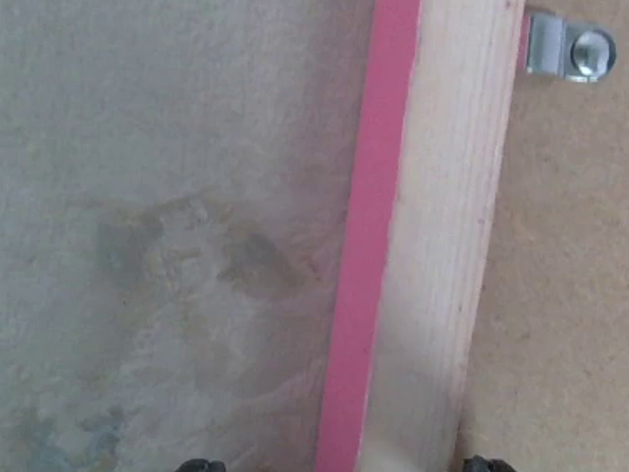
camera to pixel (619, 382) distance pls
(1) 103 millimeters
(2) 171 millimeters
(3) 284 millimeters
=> (1)
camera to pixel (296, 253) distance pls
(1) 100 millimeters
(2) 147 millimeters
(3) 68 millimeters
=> (1)
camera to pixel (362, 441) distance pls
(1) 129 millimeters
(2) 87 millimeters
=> (2)
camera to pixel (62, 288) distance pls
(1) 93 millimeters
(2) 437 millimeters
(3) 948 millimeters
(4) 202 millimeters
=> (1)
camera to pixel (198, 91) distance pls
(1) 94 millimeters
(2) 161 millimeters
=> (1)
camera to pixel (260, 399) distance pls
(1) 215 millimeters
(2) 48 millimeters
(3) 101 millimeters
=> (3)
